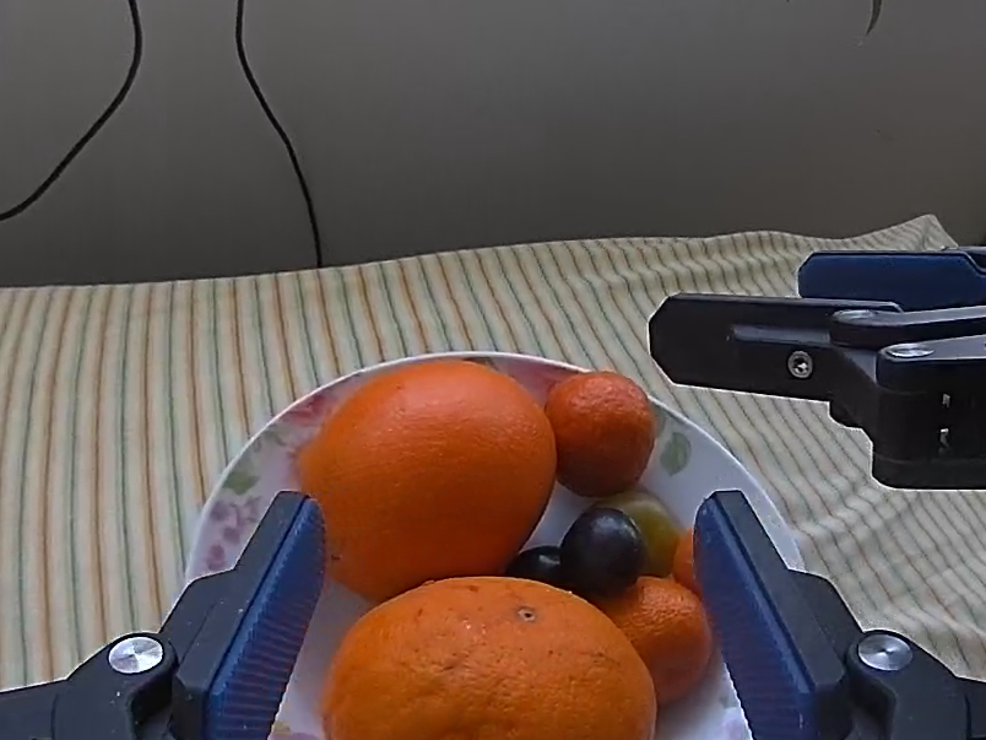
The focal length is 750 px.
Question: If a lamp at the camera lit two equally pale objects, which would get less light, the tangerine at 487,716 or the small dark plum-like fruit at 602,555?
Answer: the small dark plum-like fruit

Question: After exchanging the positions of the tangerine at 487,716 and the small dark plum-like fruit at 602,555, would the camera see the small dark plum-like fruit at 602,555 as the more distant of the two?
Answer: no

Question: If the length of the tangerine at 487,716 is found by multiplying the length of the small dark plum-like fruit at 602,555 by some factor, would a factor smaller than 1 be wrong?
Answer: yes

